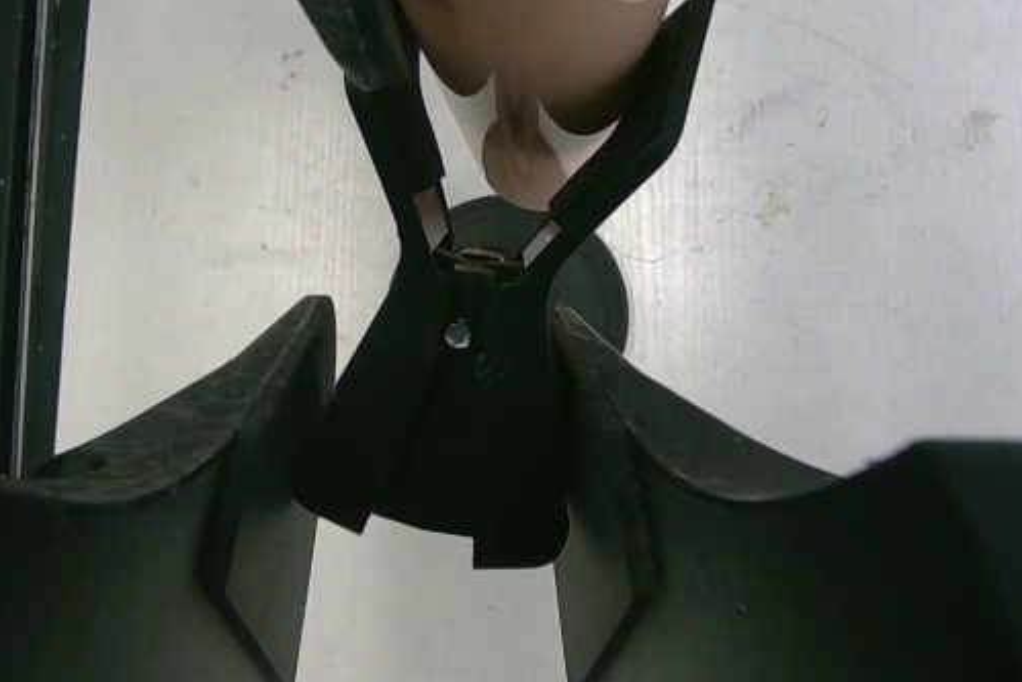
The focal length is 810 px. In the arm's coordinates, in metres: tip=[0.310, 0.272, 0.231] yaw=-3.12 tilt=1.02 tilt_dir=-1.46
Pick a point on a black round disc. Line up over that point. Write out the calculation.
Black round disc: at (588, 285)
Where the gripper would land: (434, 323)
Error right in the picture: about 0.034 m
Error up in the picture: about 0.022 m
Picture right, in the arm's axes = (cos(yaw), sin(yaw)) = (cos(-3.12), sin(-3.12)) = (-1.000, -0.022)
Picture up, in the arm's axes = (-sin(yaw), cos(yaw)) = (0.022, -1.000)
Move = error right * picture right + error up * picture up = 0.034 * (-1.000, -0.022) + 0.022 * (0.022, -1.000) = (-0.034, -0.023) m
Target = tip + move = (0.310, 0.272) + (-0.034, -0.023) = (0.276, 0.249) m
Distance to move = sqrt((-0.034)^2 + (-0.023)^2) = 0.041 m
Already lined up (within 0.02 m)? 0.041 >= 0.02, so no
